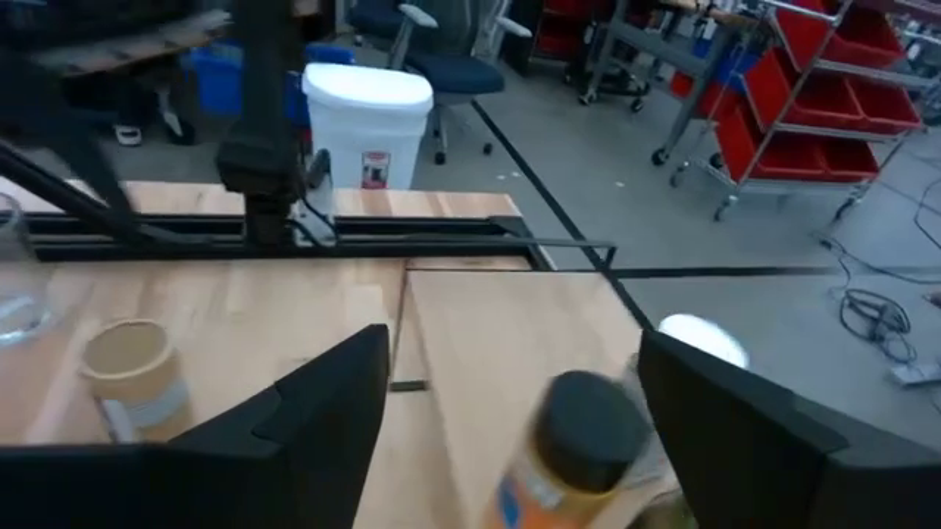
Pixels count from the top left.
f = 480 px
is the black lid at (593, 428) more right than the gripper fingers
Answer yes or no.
Yes.

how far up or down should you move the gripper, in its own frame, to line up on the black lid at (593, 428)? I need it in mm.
Down 67 mm.

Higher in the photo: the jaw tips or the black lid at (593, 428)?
The jaw tips.

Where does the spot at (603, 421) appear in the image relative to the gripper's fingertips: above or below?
Below.

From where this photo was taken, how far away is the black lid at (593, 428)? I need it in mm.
Around 184 mm.

